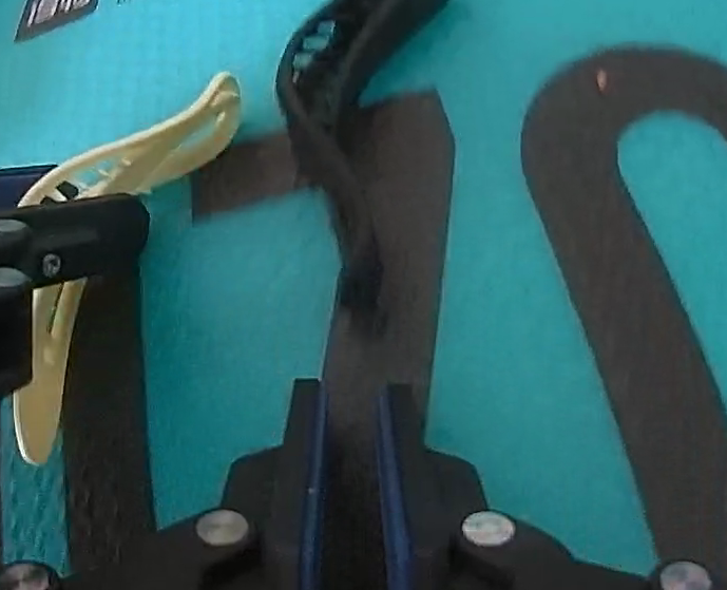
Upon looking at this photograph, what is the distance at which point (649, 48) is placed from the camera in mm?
167

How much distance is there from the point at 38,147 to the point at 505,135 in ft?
0.485

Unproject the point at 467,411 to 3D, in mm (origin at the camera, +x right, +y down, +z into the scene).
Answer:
(22, 25, 133)

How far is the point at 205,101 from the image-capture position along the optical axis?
0.158m

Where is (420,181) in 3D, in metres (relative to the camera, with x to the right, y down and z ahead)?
(0.014, -0.028, 0.160)

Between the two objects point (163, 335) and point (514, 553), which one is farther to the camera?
point (163, 335)

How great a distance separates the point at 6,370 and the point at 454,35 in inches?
5.99

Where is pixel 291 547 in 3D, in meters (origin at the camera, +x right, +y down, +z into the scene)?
(-0.009, 0.033, 0.081)

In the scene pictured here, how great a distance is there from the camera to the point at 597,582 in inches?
2.90

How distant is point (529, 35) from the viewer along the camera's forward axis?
175mm

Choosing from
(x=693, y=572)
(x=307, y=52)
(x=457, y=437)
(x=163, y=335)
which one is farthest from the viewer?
(x=307, y=52)

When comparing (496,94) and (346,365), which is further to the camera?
(496,94)

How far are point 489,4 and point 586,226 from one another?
0.273 feet

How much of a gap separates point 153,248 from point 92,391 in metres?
0.041

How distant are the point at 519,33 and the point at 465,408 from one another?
112 mm

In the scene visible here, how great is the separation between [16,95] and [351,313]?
0.158m

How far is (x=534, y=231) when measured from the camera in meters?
0.148

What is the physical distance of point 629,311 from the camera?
136mm

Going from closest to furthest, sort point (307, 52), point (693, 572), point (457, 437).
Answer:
1. point (693, 572)
2. point (457, 437)
3. point (307, 52)

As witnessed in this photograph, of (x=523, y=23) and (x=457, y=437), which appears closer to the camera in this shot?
(x=457, y=437)

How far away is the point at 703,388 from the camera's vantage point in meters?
0.125

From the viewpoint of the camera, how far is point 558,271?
0.143 metres

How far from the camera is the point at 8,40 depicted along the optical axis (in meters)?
0.225
